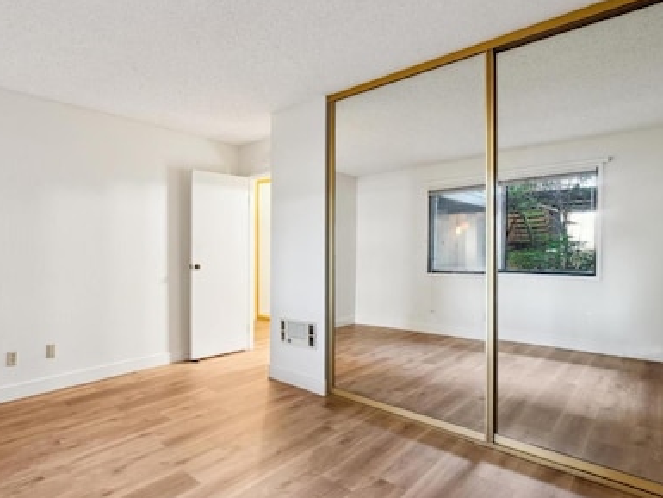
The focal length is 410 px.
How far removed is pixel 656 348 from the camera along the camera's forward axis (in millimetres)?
2952

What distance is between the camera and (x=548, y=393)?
3.06 m

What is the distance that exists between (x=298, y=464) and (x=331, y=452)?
0.81 feet

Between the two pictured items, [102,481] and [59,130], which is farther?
[59,130]

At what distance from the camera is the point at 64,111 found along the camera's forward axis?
3.12 meters

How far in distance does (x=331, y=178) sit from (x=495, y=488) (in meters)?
2.30

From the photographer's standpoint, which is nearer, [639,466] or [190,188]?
[639,466]

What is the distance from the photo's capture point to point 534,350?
3099 millimetres

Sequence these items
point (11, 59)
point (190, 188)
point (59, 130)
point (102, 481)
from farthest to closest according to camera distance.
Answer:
1. point (190, 188)
2. point (59, 130)
3. point (11, 59)
4. point (102, 481)

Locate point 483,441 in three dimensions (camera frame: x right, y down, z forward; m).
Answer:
(0.87, 1.17, 2.73)

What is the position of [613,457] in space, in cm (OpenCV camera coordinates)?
(145, 112, 255)

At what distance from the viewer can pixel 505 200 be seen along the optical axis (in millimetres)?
2813

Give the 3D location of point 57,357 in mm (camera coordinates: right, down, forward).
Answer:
(-2309, 914, 3063)

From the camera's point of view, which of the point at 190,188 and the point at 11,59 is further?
the point at 190,188

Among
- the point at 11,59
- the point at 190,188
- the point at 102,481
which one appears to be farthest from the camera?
the point at 190,188

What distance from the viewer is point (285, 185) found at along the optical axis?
369 centimetres

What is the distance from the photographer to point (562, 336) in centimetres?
316

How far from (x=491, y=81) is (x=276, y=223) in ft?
6.35

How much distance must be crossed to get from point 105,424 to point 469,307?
2610mm

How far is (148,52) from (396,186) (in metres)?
2.20

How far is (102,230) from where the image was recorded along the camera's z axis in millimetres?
3391

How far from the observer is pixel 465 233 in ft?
10.1

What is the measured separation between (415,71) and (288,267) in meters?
1.81
